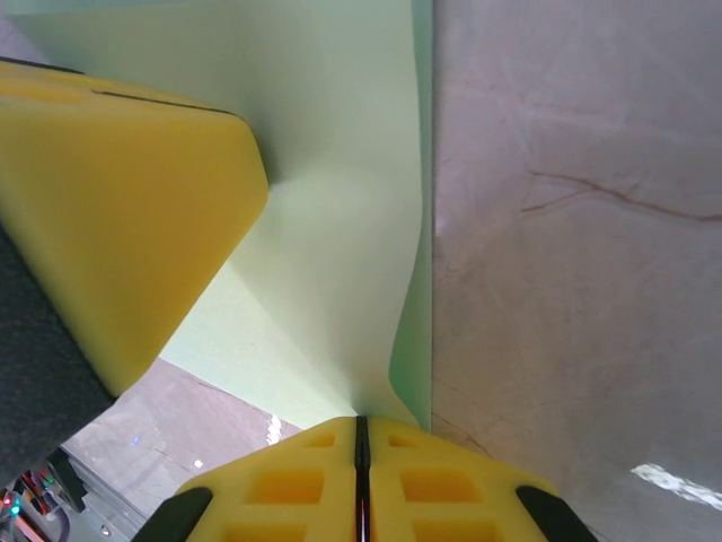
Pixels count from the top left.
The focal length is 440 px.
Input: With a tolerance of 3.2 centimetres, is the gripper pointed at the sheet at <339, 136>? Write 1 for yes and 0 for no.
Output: 0
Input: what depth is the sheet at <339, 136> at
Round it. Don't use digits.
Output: seven centimetres
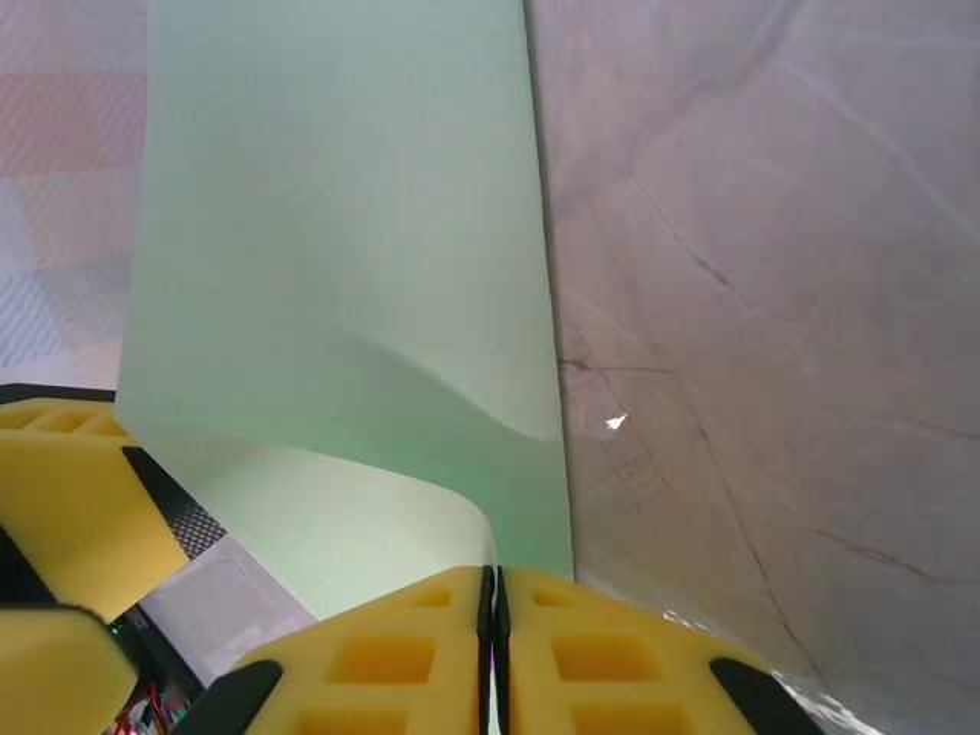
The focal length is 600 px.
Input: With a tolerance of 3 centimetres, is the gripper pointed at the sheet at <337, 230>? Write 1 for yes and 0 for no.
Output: 0
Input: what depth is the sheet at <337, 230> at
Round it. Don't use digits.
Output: ten centimetres
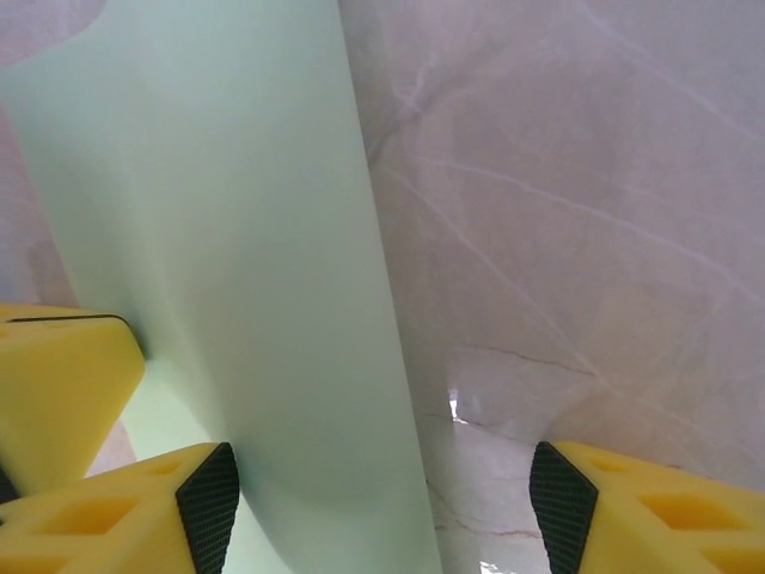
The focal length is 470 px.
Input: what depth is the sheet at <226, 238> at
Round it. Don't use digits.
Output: ten centimetres
